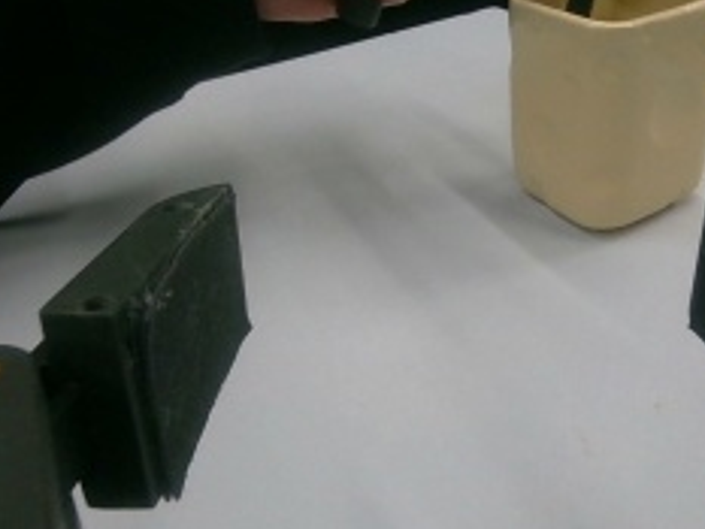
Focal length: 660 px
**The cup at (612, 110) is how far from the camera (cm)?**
28 cm

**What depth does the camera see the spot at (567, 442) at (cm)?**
23 cm

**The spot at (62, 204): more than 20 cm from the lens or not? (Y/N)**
Y

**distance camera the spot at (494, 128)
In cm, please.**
45 cm

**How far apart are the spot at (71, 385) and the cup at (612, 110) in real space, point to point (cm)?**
27 cm

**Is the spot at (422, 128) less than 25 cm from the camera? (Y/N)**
N

